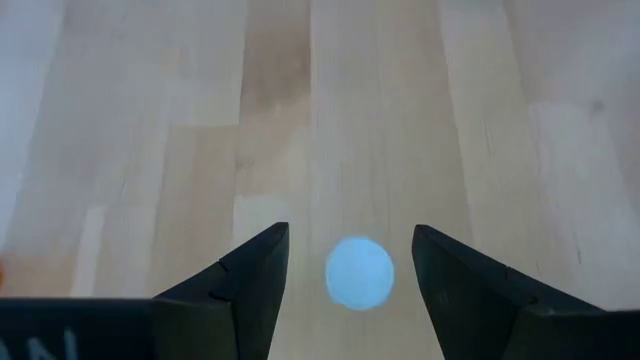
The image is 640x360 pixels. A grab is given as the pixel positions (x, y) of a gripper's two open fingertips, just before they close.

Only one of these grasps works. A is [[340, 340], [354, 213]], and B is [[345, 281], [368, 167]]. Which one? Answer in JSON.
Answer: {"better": "A", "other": "finger_hits_object"}

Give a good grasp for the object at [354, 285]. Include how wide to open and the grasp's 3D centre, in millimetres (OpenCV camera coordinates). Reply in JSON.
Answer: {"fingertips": [[306, 276], [406, 274]], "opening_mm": 47, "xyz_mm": [16, 44, 153]}

